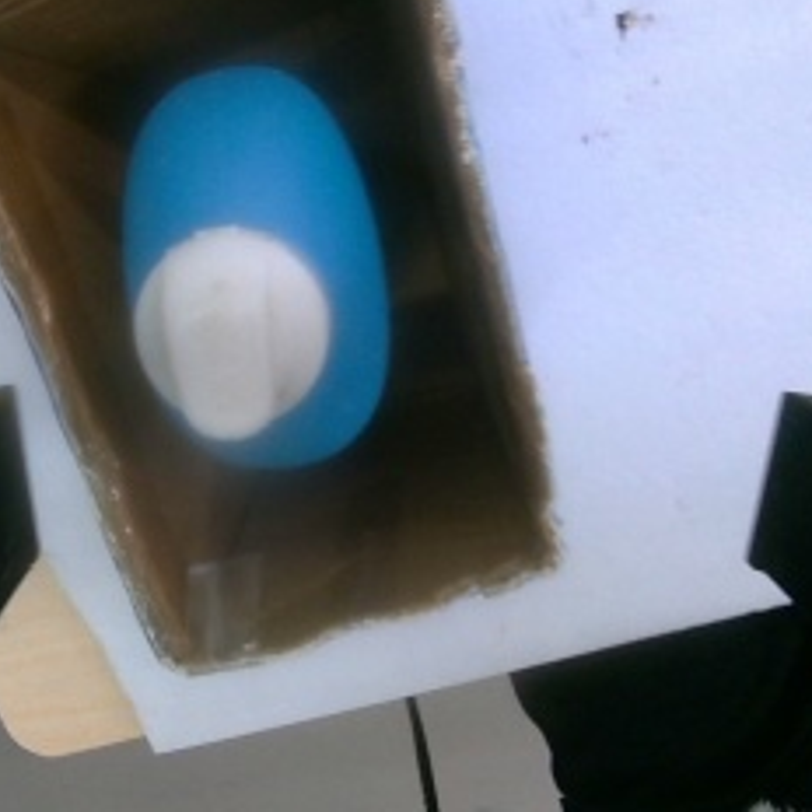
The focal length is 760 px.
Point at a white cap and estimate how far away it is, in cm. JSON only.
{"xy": [232, 330], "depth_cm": 11.8}
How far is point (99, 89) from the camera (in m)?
0.231
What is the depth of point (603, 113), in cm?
29.0
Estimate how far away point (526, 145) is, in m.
0.295
